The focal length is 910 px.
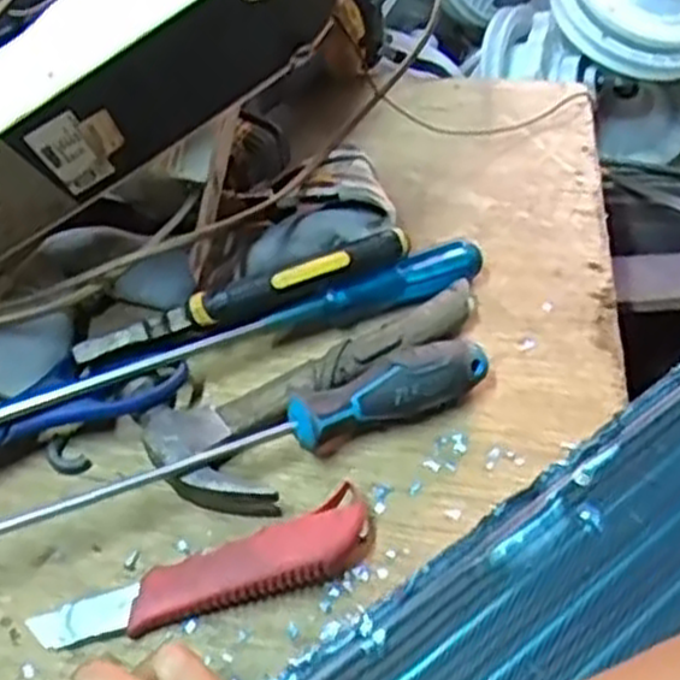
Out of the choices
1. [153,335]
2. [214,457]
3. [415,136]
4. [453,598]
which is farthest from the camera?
[415,136]

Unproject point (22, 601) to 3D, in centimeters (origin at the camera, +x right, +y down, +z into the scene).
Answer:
(-15.0, 12.3, 42.8)

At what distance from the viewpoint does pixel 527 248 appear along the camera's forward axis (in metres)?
0.589

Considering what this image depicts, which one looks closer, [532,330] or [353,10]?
[532,330]

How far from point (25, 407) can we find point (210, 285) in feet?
0.443

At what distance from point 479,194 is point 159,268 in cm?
23.0

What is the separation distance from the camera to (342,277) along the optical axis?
52.0 centimetres

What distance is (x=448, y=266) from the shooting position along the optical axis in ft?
1.772

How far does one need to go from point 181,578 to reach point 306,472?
0.090 m

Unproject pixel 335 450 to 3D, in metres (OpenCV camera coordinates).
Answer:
(-0.003, 0.058, 0.485)

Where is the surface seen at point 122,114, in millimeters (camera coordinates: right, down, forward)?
(-105, -108, 429)

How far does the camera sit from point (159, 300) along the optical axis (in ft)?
1.770

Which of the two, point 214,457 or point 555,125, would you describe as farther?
point 555,125

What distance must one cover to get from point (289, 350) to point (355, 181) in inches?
4.47

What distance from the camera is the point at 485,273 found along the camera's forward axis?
571 mm

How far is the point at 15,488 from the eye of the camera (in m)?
0.470

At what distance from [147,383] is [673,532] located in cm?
26.5

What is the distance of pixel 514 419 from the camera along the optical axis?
0.503m

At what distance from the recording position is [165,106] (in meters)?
0.442

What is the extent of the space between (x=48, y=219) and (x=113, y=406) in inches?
4.11

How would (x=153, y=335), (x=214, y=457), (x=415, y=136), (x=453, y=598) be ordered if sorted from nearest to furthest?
(x=453, y=598) → (x=214, y=457) → (x=153, y=335) → (x=415, y=136)

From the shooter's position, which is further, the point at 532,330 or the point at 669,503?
the point at 532,330

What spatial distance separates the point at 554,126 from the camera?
65.9cm
